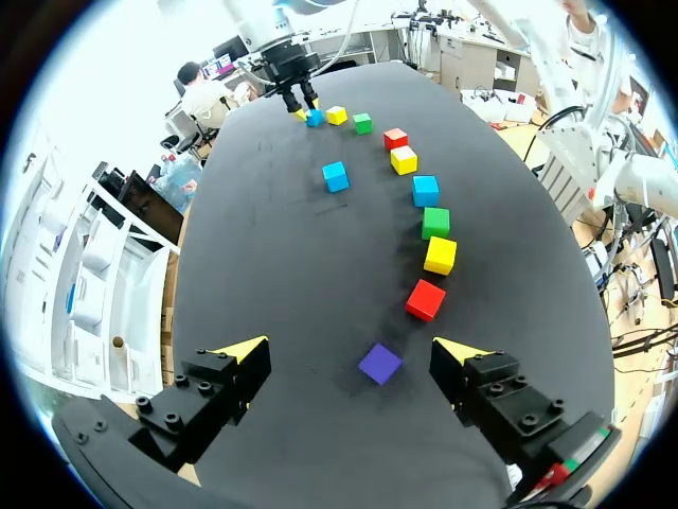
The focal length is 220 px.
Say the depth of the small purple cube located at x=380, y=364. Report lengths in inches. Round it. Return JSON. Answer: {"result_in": 8}
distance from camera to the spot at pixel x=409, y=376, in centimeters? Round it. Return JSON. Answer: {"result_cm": 20}
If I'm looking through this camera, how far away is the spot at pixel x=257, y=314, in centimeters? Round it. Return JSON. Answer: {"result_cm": 27}
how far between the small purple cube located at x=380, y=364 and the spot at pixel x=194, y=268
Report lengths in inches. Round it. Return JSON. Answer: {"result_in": 13}
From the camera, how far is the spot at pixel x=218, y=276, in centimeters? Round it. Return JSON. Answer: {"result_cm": 31}
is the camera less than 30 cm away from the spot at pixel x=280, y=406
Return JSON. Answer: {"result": true}
